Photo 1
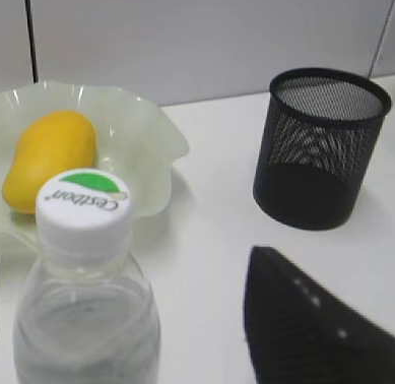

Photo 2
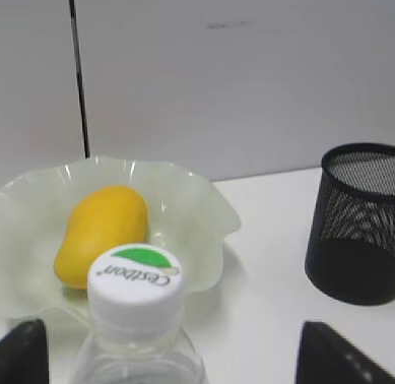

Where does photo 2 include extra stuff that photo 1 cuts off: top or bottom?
top

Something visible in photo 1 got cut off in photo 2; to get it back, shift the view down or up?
down

